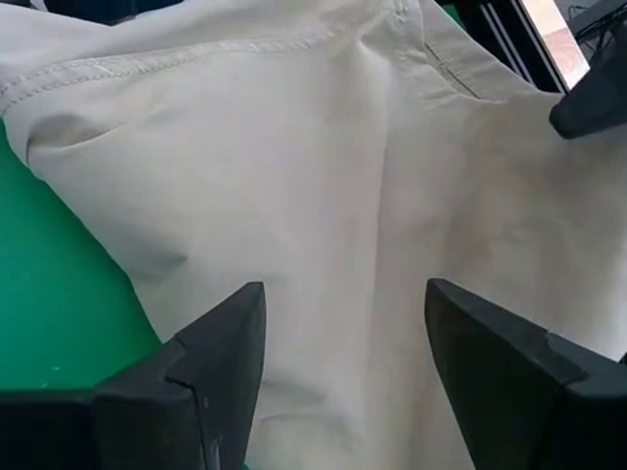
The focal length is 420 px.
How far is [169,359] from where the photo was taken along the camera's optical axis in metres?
0.065

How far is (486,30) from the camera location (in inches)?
14.98

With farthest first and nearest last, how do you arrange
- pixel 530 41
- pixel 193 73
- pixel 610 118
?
pixel 530 41, pixel 193 73, pixel 610 118

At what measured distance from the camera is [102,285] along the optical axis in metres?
0.181

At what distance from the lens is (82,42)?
176 millimetres

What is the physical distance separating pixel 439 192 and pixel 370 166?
0.047 metres

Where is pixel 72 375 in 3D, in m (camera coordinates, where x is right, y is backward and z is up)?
(-0.098, -0.167, -0.057)

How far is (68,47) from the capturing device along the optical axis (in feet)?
0.566

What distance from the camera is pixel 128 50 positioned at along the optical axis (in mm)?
189

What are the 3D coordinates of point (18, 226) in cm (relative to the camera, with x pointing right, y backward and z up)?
(-12.3, -17.1, 0.4)

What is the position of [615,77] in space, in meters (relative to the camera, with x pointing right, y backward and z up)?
(0.100, -0.141, 0.052)

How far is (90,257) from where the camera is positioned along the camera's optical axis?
0.596 feet

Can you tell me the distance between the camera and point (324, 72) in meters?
0.248

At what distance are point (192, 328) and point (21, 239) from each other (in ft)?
0.451

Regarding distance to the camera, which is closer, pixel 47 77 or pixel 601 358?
pixel 601 358

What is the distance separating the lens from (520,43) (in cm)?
38.7

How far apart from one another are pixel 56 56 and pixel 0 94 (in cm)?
2.9

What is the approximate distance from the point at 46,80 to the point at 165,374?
15.3 centimetres

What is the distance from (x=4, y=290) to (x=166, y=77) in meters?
0.114

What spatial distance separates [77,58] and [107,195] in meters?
0.063

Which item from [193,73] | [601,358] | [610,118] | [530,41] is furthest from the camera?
[530,41]
